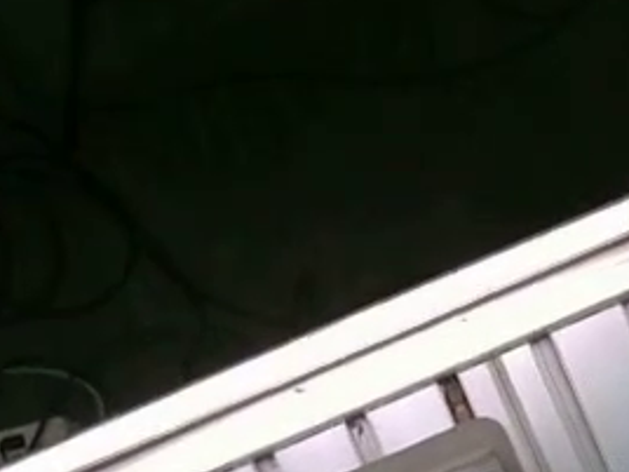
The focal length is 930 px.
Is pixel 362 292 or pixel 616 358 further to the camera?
pixel 362 292

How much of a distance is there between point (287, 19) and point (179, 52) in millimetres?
146

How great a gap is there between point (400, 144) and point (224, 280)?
0.287 metres

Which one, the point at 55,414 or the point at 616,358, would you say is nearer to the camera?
the point at 616,358

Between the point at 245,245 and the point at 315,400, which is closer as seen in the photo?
the point at 315,400

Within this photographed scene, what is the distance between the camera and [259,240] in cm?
122.4

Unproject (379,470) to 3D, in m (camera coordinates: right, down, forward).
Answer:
(0.025, 0.091, 0.353)

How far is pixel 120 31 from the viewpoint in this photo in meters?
1.289

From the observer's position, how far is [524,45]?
1228mm

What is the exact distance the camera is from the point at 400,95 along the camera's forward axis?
4.049ft

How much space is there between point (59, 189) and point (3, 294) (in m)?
0.156

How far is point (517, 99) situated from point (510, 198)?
0.129m

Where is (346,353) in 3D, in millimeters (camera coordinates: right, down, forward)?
(13, 47, 368)

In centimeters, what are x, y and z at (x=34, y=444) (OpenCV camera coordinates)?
(-36.0, 27.0, 121.2)

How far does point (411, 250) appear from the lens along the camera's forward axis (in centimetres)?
119.9

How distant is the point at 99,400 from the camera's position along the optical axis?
3.989 feet

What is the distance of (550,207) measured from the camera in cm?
118.9

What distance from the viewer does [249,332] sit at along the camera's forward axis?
3.954 ft

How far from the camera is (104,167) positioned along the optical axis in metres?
1.265

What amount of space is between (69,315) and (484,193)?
0.560 m

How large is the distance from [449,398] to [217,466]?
9.6cm
